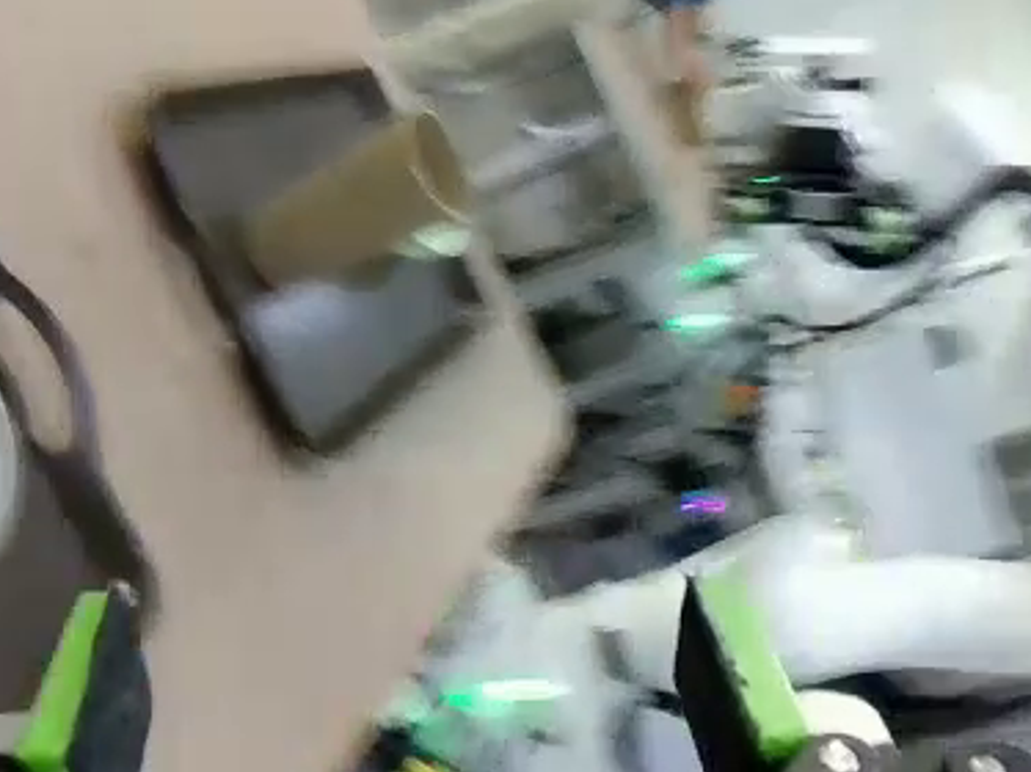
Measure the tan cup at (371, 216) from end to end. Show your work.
Physical size ~ 16.3 cm
Edges: (270, 282), (457, 161)
Size in the image = sqrt((457 - 270)**2 + (282 - 161)**2) = 223 px
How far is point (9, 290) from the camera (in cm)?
47.7
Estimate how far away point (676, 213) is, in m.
2.159
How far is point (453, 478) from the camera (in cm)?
86.2
